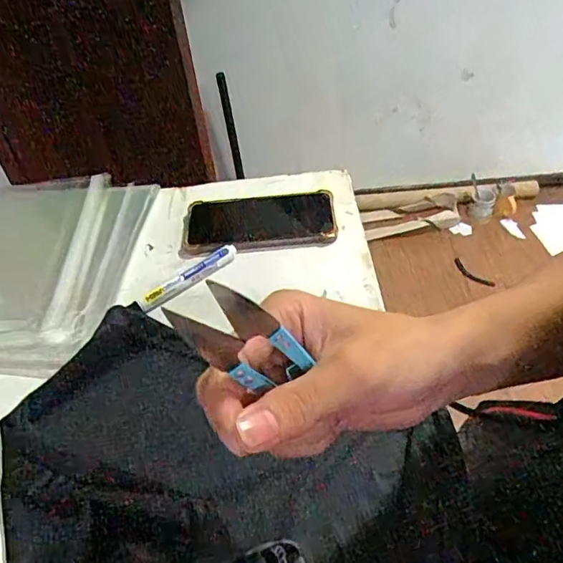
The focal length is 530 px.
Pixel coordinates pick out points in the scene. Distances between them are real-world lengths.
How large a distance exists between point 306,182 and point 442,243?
51.16 inches

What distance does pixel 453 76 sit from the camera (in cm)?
169.3

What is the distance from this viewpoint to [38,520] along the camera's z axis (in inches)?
15.01

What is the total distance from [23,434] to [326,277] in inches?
11.79

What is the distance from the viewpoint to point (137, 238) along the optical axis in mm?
590

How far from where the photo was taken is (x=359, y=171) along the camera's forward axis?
5.747 feet

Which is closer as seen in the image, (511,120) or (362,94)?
(362,94)

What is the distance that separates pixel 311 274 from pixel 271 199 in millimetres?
122

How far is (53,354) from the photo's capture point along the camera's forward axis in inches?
19.05

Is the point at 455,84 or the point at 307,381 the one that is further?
the point at 455,84

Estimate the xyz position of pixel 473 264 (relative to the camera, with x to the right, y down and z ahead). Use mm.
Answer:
(638, -56, 1750)

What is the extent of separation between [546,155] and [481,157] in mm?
232

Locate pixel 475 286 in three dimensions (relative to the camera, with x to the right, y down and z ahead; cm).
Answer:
(63.1, 1.5, 171.8)

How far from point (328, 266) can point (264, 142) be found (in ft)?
3.81

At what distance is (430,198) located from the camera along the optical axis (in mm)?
1886

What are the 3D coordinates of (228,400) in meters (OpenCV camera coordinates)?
(-0.020, 0.044, 0.195)

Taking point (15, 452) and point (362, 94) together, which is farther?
point (362, 94)

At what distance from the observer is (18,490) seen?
1.312ft

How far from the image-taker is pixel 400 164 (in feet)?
5.92

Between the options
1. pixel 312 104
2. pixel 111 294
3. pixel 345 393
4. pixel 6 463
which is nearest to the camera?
pixel 345 393

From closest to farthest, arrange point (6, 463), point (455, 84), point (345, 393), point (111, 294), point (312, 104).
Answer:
point (345, 393), point (6, 463), point (111, 294), point (312, 104), point (455, 84)

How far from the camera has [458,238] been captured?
5.917ft

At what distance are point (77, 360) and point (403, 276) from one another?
4.549ft
